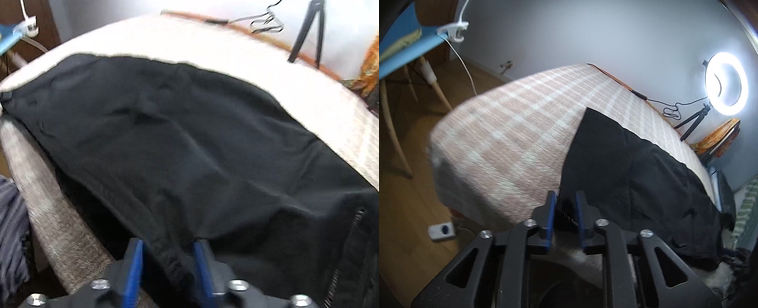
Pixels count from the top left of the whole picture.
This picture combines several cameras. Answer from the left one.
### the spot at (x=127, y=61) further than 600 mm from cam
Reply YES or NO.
NO.

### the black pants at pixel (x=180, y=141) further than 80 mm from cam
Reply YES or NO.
YES.

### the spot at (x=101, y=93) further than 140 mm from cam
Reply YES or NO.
YES.

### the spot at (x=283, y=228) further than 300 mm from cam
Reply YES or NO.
NO.

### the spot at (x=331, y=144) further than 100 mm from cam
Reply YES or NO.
YES.

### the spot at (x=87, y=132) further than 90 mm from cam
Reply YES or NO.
YES.

